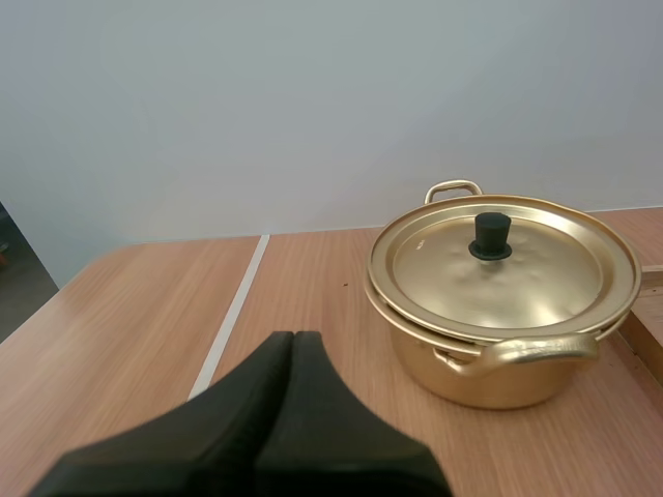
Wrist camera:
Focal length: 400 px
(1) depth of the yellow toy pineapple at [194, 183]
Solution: I'd need a view that shows the yellow toy pineapple, and this one doesn't.
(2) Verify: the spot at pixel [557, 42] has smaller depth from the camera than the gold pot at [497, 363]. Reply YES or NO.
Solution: NO
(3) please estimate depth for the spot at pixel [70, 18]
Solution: 386 mm or so.
